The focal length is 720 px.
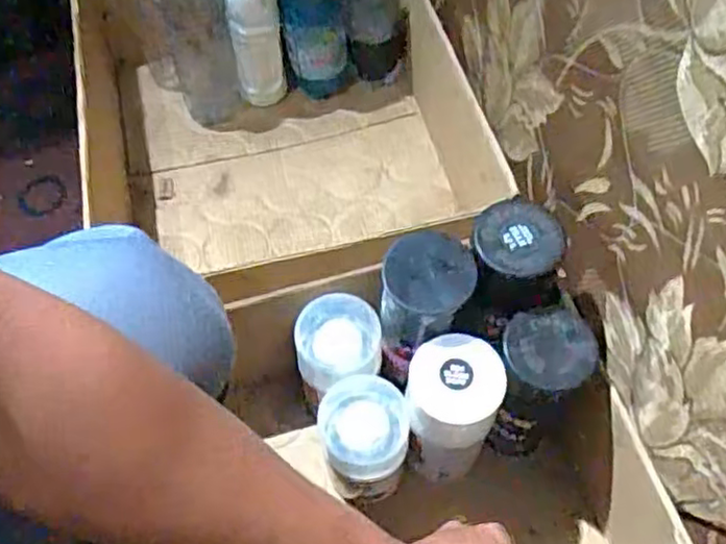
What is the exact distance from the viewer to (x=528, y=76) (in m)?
0.592

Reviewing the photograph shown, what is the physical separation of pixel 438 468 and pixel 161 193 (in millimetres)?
395

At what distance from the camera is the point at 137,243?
0.386 metres

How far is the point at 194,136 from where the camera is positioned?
2.627ft

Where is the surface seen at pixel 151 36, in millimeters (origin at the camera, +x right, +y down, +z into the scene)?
(-223, -248, 750)

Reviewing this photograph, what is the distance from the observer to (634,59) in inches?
18.38

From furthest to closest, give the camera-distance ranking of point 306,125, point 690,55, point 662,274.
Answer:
1. point 306,125
2. point 662,274
3. point 690,55

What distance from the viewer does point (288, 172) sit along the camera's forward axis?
30.23 inches

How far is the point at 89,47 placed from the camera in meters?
0.774

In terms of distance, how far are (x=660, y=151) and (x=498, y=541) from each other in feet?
0.849

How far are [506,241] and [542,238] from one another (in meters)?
0.024

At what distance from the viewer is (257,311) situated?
0.579m

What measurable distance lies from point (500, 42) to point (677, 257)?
261 millimetres

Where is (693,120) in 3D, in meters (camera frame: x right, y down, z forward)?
(0.190, -0.088, 0.426)

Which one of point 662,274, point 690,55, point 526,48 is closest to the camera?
point 690,55

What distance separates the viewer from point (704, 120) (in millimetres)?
418

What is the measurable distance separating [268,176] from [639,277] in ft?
1.342

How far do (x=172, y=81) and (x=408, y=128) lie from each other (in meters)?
0.272

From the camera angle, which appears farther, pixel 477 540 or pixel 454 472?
pixel 454 472

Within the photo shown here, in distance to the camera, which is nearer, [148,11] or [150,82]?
[148,11]

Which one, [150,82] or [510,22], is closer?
[510,22]

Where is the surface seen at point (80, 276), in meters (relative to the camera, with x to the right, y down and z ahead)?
(-0.141, 0.002, 0.354)

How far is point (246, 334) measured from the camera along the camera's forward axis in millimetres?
590
